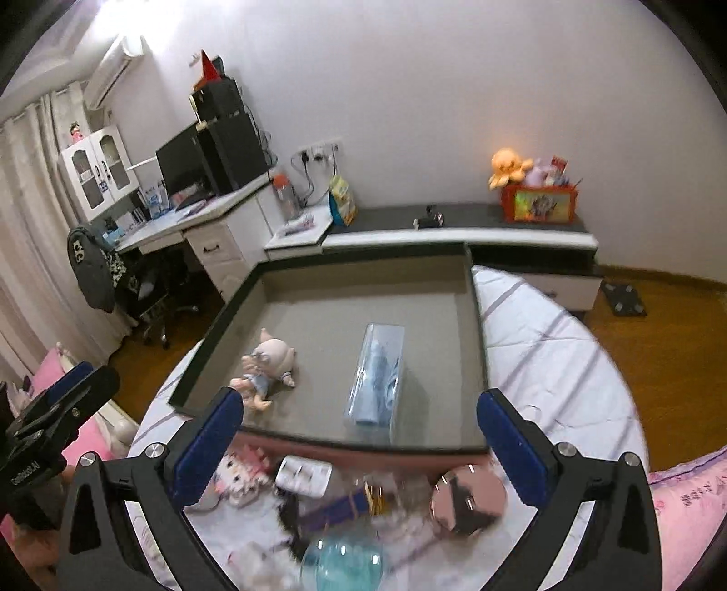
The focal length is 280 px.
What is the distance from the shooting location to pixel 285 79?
980mm

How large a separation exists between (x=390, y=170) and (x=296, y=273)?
3.535ft

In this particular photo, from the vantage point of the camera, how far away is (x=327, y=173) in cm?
130.0

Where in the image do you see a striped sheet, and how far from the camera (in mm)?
[545,346], 229 mm

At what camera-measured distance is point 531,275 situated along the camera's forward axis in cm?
95.2

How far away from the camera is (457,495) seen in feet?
0.418

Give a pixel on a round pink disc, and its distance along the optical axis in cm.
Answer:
[468, 500], 12.3 cm

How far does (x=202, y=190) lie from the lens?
1432 millimetres

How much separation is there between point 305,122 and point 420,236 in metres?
0.815

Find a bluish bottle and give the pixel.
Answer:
(343, 562)

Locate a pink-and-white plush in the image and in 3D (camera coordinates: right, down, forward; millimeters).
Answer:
(241,473), at (-97, 135, 191)

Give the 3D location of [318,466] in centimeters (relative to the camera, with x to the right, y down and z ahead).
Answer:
(-2.6, 10.3, 16.6)

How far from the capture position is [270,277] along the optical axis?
38.8 cm

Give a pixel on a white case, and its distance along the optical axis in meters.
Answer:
(302,475), 0.163 meters

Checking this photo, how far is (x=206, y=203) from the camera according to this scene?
3.911 ft

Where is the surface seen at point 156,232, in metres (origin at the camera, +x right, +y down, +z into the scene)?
(-1.102, -0.437, 1.204)

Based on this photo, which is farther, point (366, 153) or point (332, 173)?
point (332, 173)

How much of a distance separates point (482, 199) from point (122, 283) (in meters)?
2.117

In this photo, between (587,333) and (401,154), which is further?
(401,154)

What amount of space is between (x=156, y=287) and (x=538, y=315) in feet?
6.476

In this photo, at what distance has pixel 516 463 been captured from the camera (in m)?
0.068

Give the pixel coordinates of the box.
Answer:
[473, 318]

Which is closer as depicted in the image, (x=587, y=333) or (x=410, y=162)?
(x=587, y=333)
